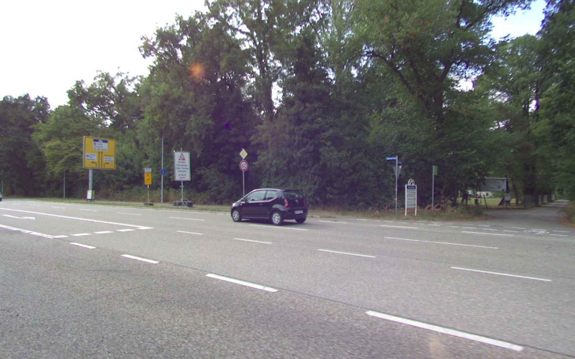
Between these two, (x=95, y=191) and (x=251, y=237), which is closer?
(x=251, y=237)

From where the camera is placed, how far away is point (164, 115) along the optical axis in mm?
30363

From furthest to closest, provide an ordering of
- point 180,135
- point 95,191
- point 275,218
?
point 95,191, point 180,135, point 275,218

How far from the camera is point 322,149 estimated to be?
25.8 m

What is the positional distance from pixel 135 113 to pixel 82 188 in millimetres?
13008

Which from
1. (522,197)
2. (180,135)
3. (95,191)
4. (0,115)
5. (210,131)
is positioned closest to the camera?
(210,131)

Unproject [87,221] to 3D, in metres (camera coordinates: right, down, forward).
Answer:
(-9.49, 1.92, 17.49)

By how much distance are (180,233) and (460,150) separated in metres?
19.0

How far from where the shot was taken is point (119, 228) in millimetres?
13944

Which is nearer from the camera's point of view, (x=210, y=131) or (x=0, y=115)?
(x=210, y=131)

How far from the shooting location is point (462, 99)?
22192 mm

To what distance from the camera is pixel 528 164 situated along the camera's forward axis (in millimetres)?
57304

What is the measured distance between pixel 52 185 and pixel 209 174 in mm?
46249

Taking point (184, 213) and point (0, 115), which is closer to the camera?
point (184, 213)

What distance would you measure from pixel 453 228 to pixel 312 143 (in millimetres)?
11569

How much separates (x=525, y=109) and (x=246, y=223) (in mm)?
57342

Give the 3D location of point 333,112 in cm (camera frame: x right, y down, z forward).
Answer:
(309, -444, 2535)

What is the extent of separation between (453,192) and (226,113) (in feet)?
66.5

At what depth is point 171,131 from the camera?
33.3m

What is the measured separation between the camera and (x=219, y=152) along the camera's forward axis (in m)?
34.1

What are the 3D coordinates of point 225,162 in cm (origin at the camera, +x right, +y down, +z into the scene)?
(-548, -147, 3288)

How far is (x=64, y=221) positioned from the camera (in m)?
17.6

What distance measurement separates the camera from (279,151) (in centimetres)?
2528
